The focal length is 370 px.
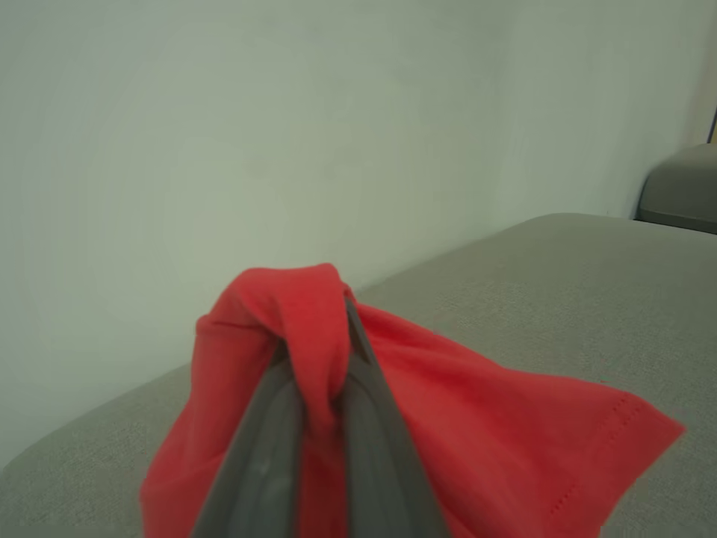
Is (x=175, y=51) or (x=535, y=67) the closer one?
(x=175, y=51)

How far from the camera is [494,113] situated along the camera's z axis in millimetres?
575

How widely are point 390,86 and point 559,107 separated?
43.1 centimetres

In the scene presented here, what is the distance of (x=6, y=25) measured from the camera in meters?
0.225

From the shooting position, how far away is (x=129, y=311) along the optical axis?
331 millimetres

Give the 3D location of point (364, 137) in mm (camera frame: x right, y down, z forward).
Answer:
(6, -147, 422)

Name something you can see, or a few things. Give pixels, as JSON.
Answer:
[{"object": "red garment", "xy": [457, 418]}, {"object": "seat", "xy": [606, 298]}]

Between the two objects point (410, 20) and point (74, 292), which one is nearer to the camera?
point (74, 292)

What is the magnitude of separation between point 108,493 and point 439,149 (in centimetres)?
49.3

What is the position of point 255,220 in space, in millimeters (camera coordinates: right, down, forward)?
(-107, -50, 379)

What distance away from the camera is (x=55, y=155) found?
0.866 feet

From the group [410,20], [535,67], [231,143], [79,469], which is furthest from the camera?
[535,67]

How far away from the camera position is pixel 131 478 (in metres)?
0.203

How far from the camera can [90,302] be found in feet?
1.011

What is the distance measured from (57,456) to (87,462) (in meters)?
0.030

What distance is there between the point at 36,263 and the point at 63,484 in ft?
0.571

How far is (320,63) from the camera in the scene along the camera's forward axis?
365mm

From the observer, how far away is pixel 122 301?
325mm
